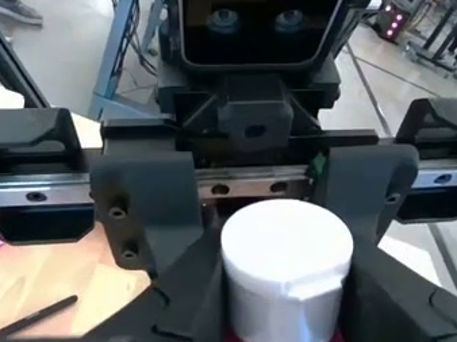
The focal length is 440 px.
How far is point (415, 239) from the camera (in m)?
2.50
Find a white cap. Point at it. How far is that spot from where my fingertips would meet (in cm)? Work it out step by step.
Where the fingertips would meet: at (285, 249), depth ≈ 10.9 cm
White cap: at (285, 275), depth ≈ 8.1 cm
Forward = object depth - fingertip depth = 8.1 - 10.9 = -2.8 cm
Right of the fingertips ≈ -0.3 cm
Down from the fingertips ≈ 0.0 cm
Total distance = √(forward² + right² + down²) = √((-2.8)² + (-0.3)² + 0.0²) = 2.8 cm
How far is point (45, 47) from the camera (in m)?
2.32
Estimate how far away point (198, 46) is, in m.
0.13
